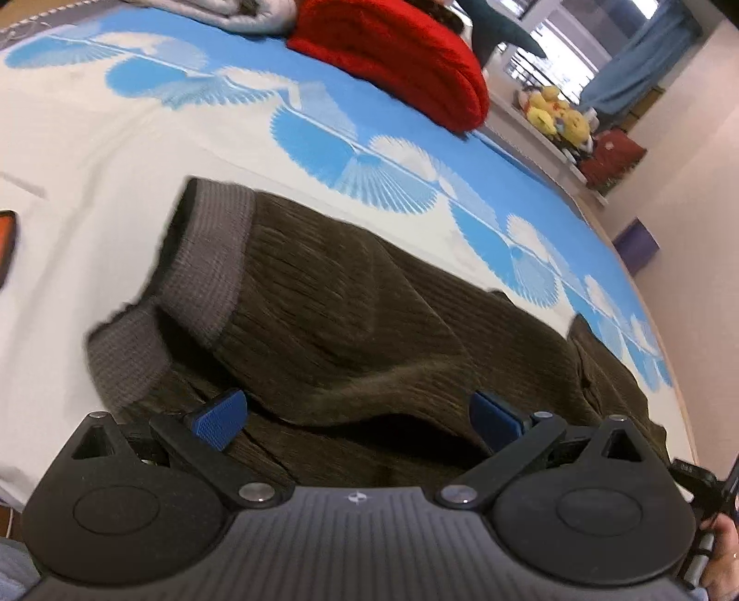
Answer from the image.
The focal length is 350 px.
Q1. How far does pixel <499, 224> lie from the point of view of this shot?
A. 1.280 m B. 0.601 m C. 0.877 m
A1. B.

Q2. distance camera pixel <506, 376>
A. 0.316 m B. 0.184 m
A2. A.

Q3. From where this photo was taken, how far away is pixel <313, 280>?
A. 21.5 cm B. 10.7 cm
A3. A.

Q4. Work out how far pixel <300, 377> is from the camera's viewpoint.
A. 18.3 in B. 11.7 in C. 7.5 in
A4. C.

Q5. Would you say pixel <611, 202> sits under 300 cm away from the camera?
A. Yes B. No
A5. A.

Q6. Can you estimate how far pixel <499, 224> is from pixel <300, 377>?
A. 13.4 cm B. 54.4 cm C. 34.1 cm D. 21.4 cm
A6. B.

